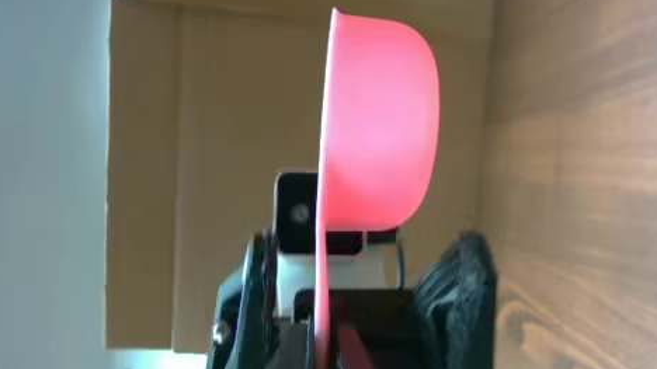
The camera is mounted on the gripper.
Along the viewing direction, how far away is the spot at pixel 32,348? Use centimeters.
The depth is 246.0 cm.
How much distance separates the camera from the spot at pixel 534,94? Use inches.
That's 28.8 in.
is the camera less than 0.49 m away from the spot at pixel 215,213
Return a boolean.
False
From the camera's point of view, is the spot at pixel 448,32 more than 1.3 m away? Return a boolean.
False
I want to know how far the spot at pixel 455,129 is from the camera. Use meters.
Maybe 0.902 m.
